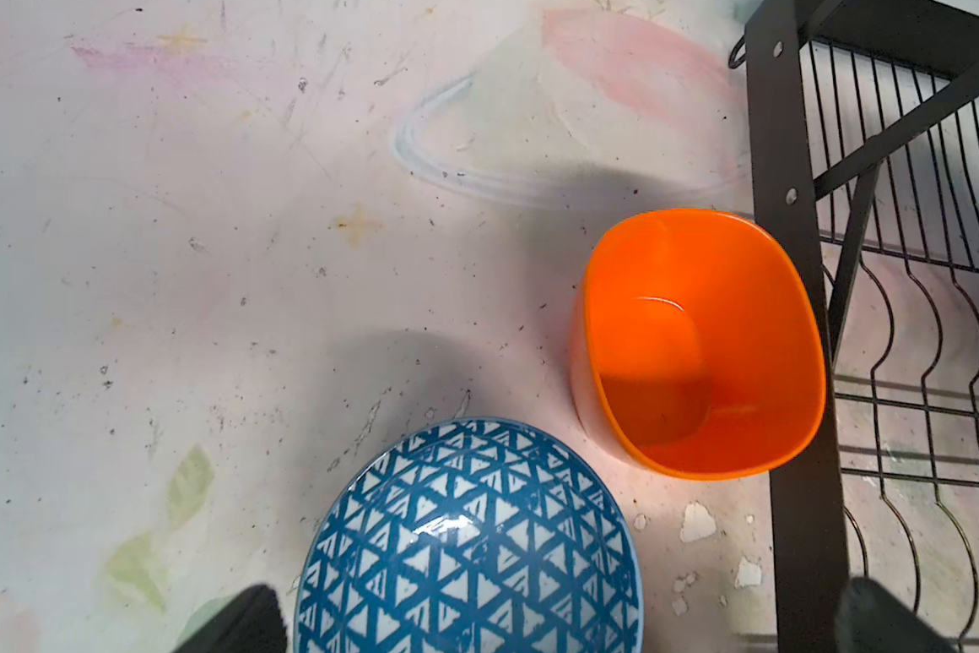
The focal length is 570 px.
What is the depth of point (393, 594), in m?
0.227
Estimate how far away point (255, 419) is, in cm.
25.9
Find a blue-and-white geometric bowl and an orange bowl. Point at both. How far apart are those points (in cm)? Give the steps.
Blue-and-white geometric bowl: at (472, 591), depth ~ 23.6 cm
Orange bowl: at (697, 355), depth ~ 32.8 cm
Gap across the image ~ 14.0 cm
Depth gap = 32.8 - 23.6 = 9.2 cm
Straight-line distance = sqrt(gap across the image**2 + depth gap**2) = sqrt(14.0**2 + 9.2**2) = 16.8 cm
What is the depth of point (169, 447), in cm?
24.7
